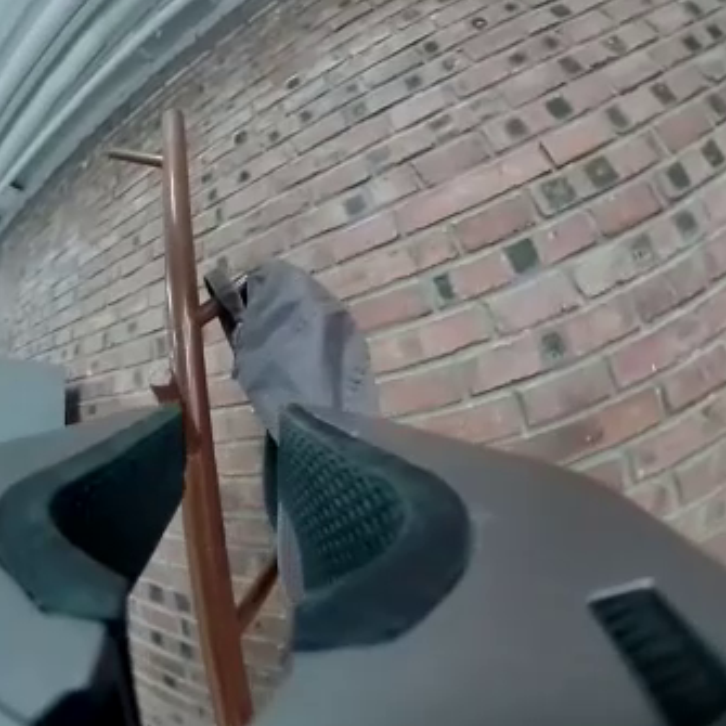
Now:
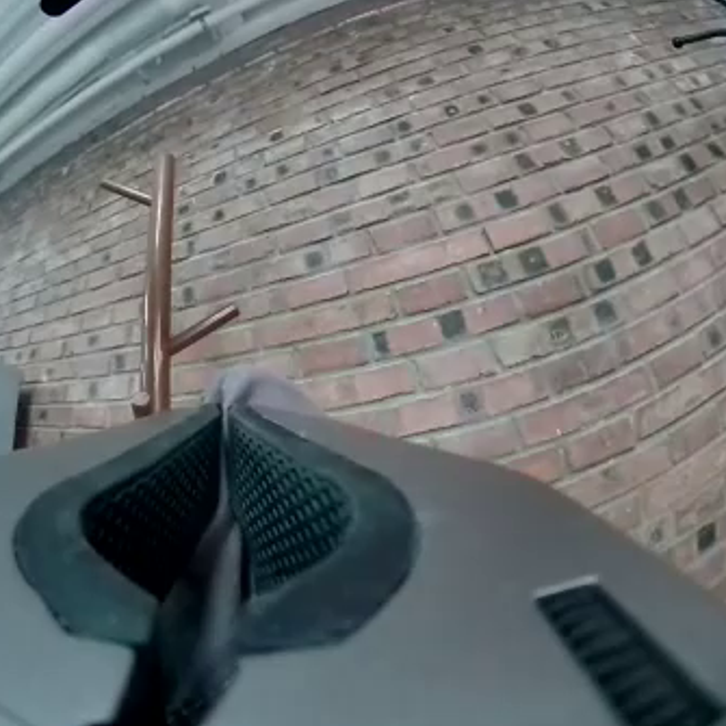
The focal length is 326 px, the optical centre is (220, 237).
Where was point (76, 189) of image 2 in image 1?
[98, 180]
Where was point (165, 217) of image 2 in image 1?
[179, 175]
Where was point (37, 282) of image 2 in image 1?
[73, 278]
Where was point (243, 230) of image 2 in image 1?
[272, 187]
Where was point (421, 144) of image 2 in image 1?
[453, 62]
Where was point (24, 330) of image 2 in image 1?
[66, 327]
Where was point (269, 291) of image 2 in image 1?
[310, 247]
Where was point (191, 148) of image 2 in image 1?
[206, 114]
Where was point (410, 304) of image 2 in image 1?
[471, 239]
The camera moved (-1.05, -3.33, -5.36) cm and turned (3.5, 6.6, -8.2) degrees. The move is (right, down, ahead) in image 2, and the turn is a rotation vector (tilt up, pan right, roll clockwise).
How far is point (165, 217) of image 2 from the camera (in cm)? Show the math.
Same point in image 1: (179, 175)
Lens distortion: small
Corrected for the turn = (179, 175) rotated by (-3.5, -6.6, 8.2) degrees = (149, 186)
Disparity in y = 186 - 217 = -31 px
Pixels from centre = 186 - 237 = -51 px
Depth = (focal length * move down - pixels from centre * move ahead) / disparity = (326 * (-3.33) - (-51) * (-5.36)) / (-31) = (-1085.58 - 273.36) / (-31) = -1358.94 / (-31) = 43.8 cm
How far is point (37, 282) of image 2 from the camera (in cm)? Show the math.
Same point in image 1: (73, 278)
Lens distortion: too large to triangulate
Estimated depth: about 100.4 cm
